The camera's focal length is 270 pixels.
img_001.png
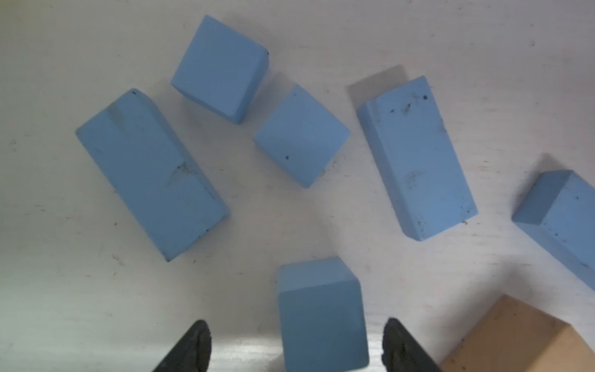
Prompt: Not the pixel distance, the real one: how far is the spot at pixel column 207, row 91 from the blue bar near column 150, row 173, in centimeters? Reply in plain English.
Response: It comes to 3.8 cm.

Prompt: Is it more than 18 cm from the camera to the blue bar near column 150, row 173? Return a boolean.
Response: False

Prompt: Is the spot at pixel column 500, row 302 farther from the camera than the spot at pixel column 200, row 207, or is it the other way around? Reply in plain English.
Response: The spot at pixel column 500, row 302 lies farther out.

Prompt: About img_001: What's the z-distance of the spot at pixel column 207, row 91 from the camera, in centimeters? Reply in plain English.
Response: Its depth is about 10.8 cm.

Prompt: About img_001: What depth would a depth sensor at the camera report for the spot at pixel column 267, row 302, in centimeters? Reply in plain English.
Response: About 12.4 cm.

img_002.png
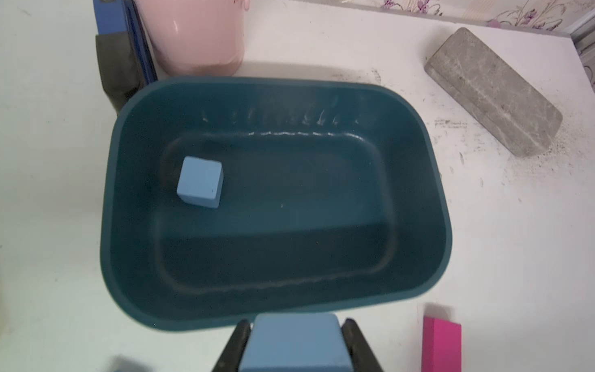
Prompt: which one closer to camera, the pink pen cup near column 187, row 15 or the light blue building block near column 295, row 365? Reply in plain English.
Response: Pretty sure it's the light blue building block.

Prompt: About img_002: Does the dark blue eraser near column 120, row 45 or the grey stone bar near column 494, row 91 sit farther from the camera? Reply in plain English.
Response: The grey stone bar is further.

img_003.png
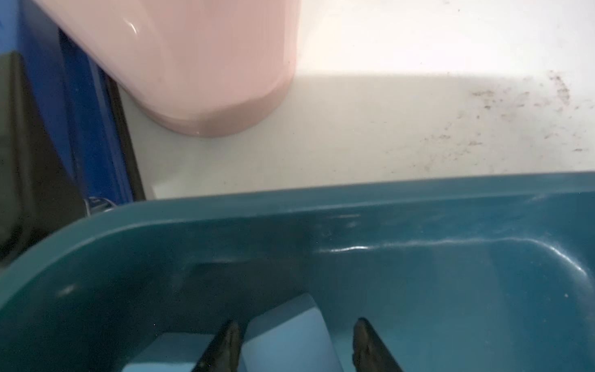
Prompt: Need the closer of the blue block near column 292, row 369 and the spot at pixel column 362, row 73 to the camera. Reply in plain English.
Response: Going with the blue block near column 292, row 369.

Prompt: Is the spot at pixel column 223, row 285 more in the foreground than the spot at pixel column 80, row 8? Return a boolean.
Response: False

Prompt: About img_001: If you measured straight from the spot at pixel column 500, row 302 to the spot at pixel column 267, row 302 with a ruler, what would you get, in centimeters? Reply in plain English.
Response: Roughly 10.9 cm.

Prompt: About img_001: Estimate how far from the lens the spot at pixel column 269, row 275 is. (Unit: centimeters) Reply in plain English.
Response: 12.4 cm from the camera.

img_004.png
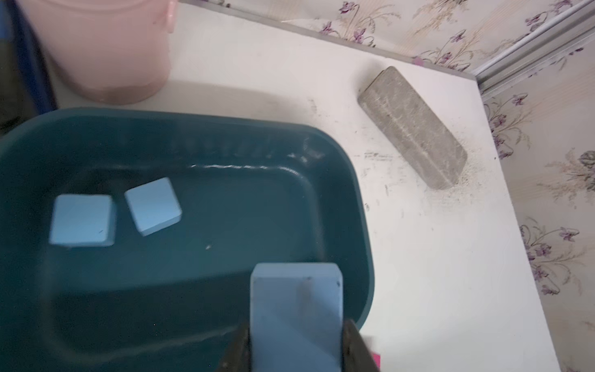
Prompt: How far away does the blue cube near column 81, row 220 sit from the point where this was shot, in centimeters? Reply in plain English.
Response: That's 18.2 cm.

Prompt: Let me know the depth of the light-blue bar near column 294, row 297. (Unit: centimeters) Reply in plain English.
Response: That's 8.1 cm.

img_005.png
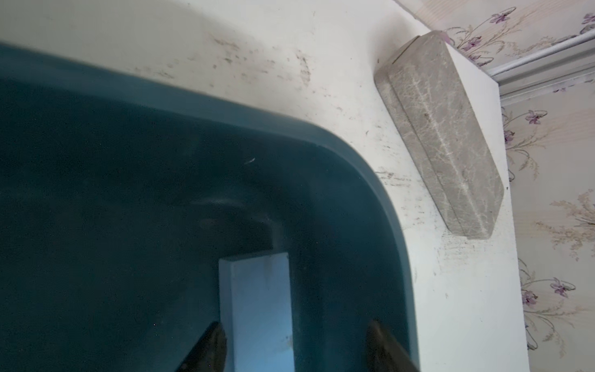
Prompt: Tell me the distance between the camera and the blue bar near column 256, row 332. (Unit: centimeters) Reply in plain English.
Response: That's 11.5 cm.

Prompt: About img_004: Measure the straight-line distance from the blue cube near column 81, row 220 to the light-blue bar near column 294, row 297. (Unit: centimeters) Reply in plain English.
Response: Estimated: 17.4 cm.

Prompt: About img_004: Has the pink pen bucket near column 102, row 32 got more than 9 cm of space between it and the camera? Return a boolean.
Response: True

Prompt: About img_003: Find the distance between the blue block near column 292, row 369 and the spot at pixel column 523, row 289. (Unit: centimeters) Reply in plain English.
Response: About 11.6 cm apart.

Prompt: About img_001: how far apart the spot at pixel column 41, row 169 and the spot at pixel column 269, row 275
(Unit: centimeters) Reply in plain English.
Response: Just about 10.7 cm.

